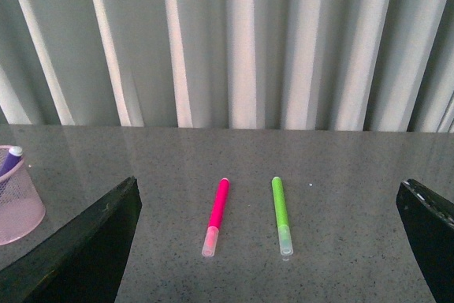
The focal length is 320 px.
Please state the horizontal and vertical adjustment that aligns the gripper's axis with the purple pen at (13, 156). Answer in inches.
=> Move 11.6in left and 6.8in down.
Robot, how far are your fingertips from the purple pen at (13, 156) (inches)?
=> The gap is 16.4in.
